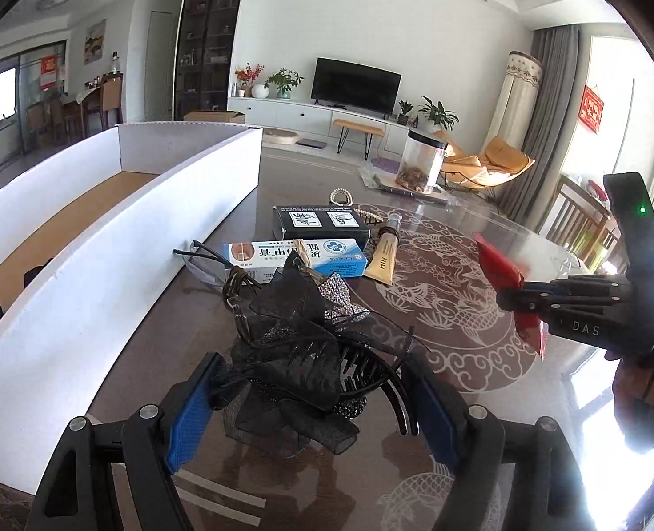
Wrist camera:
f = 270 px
- depth to the black box seen at [322, 227] (centimeters): 30.0
- the spot at pixel [221, 512] depth from viewpoint (centimeters): 10.4
- the spot at pixel [536, 225] depth value (centimeters): 203.2
- the gold tube seen at [384, 260] distance to camera (centimeters): 31.6
- the counter seen at [451, 287] compared to the spot at pixel [515, 369], nearer: spot at pixel [515, 369]
- the white tray seen at [140, 251] depth (centimeters): 17.8
- more distant of the spot at pixel [150, 396] / the spot at pixel [515, 356]: spot at pixel [515, 356]
